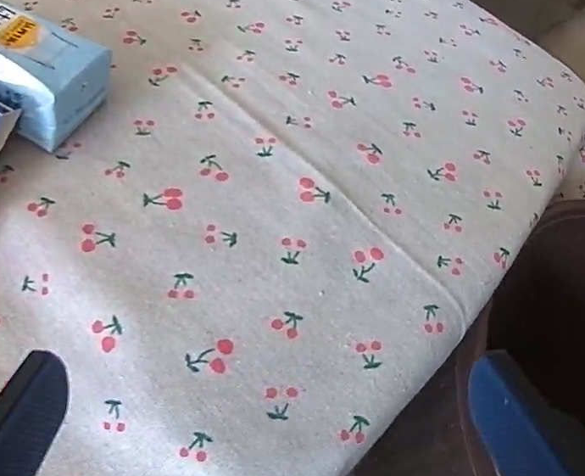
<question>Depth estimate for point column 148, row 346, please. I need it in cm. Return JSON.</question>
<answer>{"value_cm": 18.4}</answer>
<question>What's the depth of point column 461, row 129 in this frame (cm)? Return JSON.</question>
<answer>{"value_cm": 28.8}</answer>
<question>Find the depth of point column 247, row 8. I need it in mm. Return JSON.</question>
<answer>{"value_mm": 324}</answer>
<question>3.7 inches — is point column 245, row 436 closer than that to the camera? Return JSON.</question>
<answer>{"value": false}</answer>
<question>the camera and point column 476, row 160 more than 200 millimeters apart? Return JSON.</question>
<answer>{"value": true}</answer>
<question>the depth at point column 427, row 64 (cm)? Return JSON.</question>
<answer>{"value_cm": 32.1}</answer>
